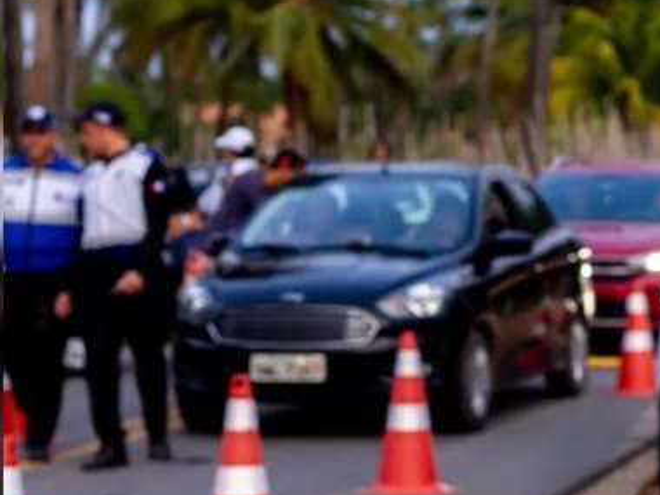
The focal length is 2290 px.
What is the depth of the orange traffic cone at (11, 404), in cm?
1175.8
